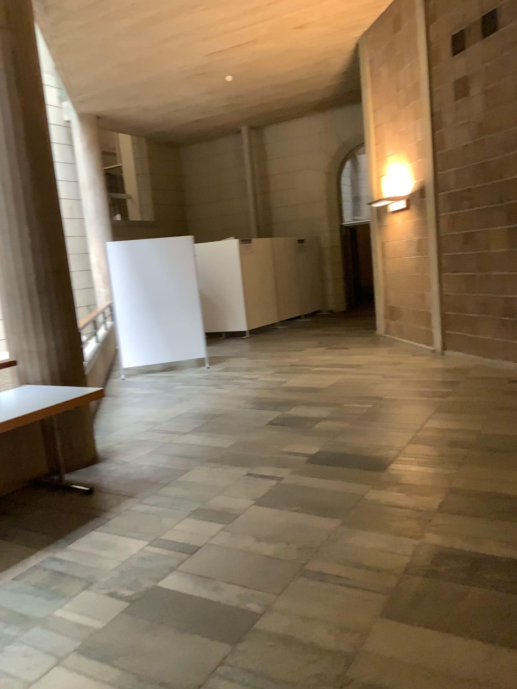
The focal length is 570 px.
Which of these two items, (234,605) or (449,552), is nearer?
(234,605)

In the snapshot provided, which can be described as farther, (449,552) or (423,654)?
(449,552)

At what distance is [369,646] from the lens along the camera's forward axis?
2.19 metres

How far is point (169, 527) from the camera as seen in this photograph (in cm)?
333

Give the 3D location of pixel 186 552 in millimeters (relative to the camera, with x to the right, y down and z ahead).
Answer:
(-390, 1108, 3029)

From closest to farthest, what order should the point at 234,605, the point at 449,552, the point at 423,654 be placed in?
1. the point at 423,654
2. the point at 234,605
3. the point at 449,552

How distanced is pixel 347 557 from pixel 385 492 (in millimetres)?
790

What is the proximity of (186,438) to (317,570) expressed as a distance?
7.68 feet

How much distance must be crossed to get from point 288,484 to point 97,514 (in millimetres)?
1238

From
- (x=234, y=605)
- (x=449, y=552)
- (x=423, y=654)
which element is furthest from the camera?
(x=449, y=552)

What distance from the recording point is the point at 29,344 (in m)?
4.29

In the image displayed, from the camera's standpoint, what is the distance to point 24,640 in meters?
2.41

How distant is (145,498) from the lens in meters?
3.78

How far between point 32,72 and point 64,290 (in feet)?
5.21

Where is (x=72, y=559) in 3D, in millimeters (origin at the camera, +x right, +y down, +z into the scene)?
(-998, 1162, 3057)

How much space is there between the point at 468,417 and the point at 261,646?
3026mm

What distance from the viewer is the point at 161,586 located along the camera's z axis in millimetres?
2713

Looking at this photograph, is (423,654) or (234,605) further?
(234,605)

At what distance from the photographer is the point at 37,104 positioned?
13.8ft

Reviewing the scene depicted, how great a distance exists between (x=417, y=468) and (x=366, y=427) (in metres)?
0.96

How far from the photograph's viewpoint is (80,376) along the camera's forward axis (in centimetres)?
454

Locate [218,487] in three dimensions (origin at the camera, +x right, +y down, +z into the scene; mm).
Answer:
(-279, 974, 3850)

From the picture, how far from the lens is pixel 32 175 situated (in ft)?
13.8
